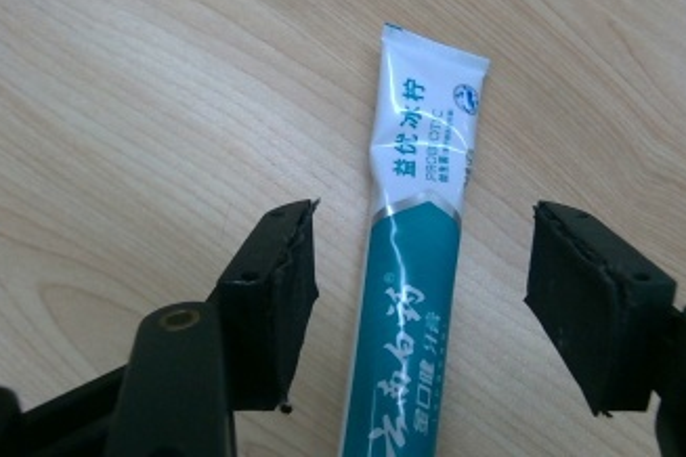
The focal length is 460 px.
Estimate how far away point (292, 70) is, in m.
0.183
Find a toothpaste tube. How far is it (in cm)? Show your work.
Position in the image: (410, 258)
Endpoints: (368, 240), (457, 250)
Size in pixels = √((457 - 368)² + (250 - 240)²) = 90 px
True size ≈ 3.2 cm
Depth = focal length · true size / size in pixels = 460 · 3.2 / 90 = 16.4 cm
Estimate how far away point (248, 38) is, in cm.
18.3
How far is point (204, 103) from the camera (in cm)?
17.6
